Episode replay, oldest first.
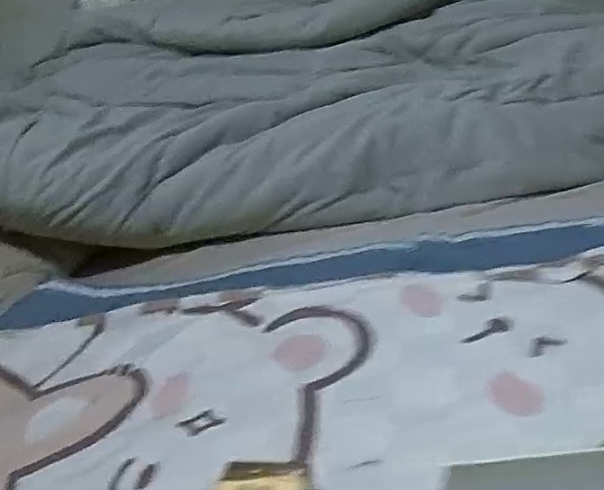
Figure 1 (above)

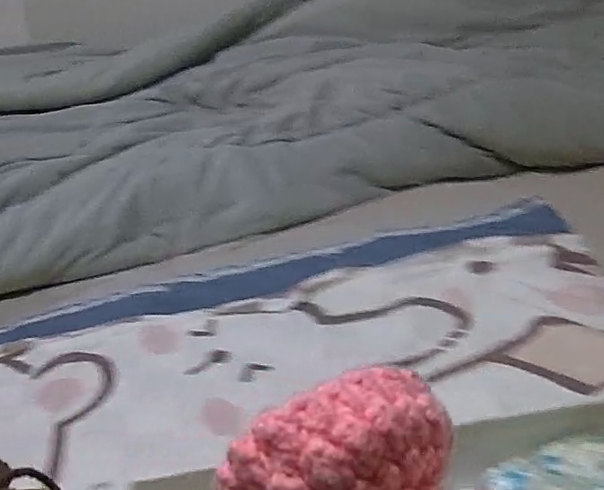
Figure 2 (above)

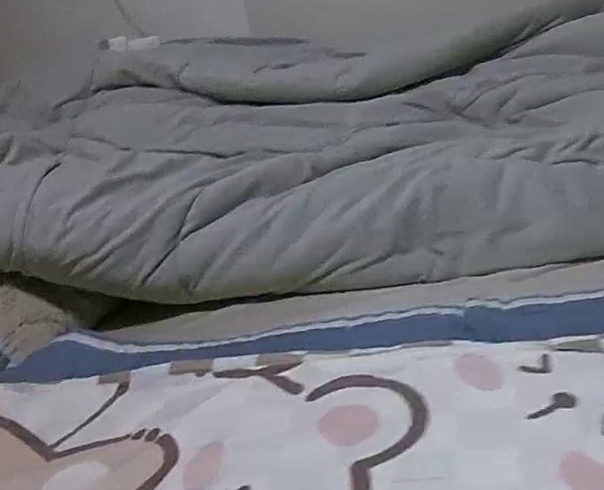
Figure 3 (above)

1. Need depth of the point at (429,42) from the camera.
99.2 cm.
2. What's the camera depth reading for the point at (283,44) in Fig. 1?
99.4 cm.
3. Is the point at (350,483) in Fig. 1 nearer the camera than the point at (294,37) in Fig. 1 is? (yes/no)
Yes.
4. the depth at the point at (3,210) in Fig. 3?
73.3 cm.
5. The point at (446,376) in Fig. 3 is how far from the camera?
47.1 cm.
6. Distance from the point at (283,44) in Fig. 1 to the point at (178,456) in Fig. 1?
71.4 cm.
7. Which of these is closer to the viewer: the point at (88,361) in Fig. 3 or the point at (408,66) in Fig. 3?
The point at (88,361) in Fig. 3.
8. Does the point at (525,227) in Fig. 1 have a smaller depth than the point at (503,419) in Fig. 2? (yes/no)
No.
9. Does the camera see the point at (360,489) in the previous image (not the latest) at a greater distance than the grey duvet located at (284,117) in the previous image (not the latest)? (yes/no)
No.
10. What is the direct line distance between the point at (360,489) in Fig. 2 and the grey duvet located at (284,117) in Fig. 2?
75.2 cm.
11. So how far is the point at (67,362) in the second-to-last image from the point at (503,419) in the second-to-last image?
41.1 cm.
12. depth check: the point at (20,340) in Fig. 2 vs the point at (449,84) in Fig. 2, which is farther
The point at (449,84) in Fig. 2.
